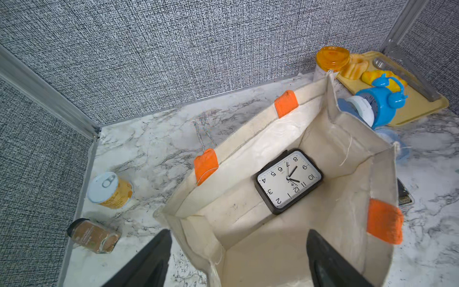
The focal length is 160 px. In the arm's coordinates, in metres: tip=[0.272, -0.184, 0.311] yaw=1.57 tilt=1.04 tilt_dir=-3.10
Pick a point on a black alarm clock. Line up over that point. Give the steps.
Black alarm clock: at (289, 181)
Where the gripper would land: (243, 250)
Offset right in the picture ≈ 0.121 m
Offset up in the picture ≈ 0.138 m
Picture right, in the arm's axes = (cos(yaw), sin(yaw)) = (cos(1.57), sin(1.57)) = (0.001, 1.000)
Picture up, in the arm's axes = (-sin(yaw), cos(yaw)) = (-1.000, 0.001)
Move = offset right * picture right + offset up * picture up = 0.121 * (0.001, 1.000) + 0.138 * (-1.000, 0.001) = (-0.138, 0.121) m
Target = tip + move = (0.272, -0.184) + (-0.138, 0.121) = (0.134, -0.063) m
Distance to move = sqrt((-0.138)^2 + 0.121^2) = 0.184 m
Lined up before the move (within 0.02 m)? 0.184 >= 0.02, so no
